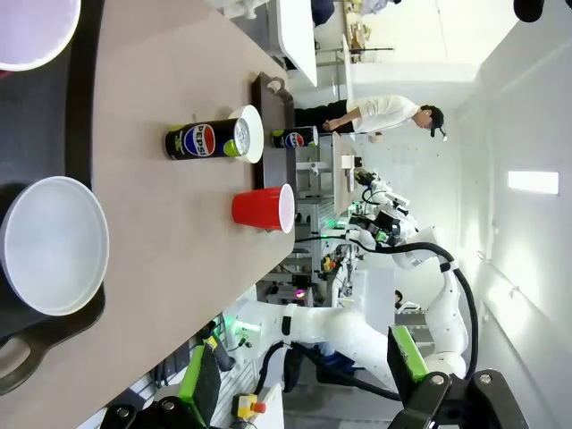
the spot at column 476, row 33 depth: 3.20m
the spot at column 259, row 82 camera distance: 0.72m
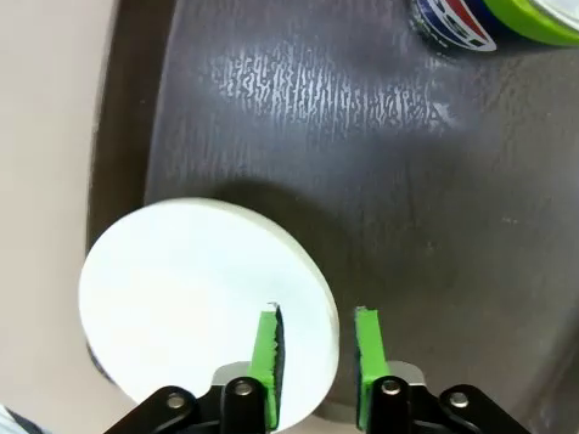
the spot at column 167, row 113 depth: 0.21m
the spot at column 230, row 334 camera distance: 0.16m
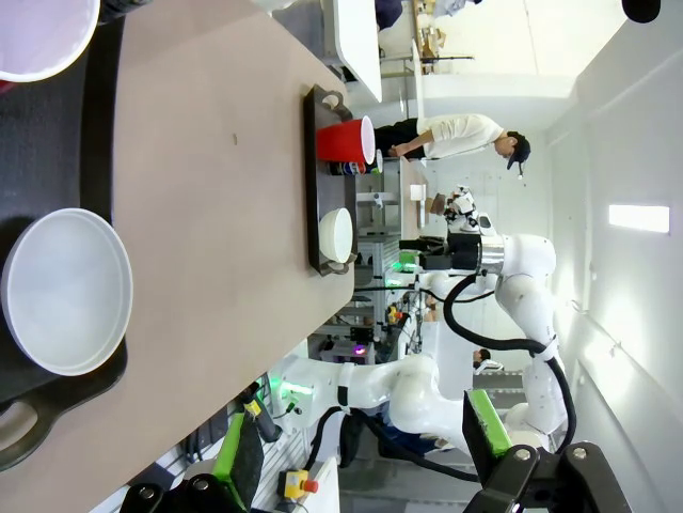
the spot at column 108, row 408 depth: 0.30m
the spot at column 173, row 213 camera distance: 0.39m
